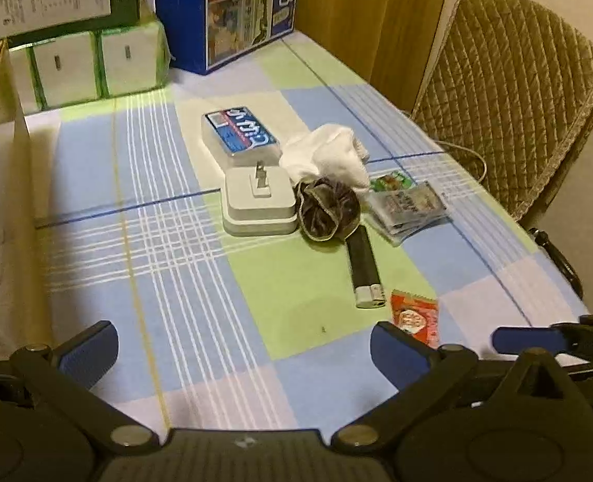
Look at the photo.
Prompt: Can you tell how far pixel (183, 344) is from the camera?
Response: 242 mm

Prompt: At which pixel can you see a white dock, and how far away, in millimetres?
Response: (258, 202), 309 mm

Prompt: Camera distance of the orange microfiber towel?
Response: I'd need a view that shows the orange microfiber towel, and this one doesn't.

Prompt: Quick one: pixel (73, 300) nearer the lens than pixel (551, 362)?
Response: No

Prompt: How far is the red packet from where the picture was taken?
Response: 272 mm

Prompt: Where in the image do you see a quilted chair, and how far from the camera (in millimetres)?
Response: (510, 98), 713 mm

Prompt: Where in the image do you see the blue-labelled box, and how far from the camera (in millimetres)?
Response: (238, 134), 359 mm

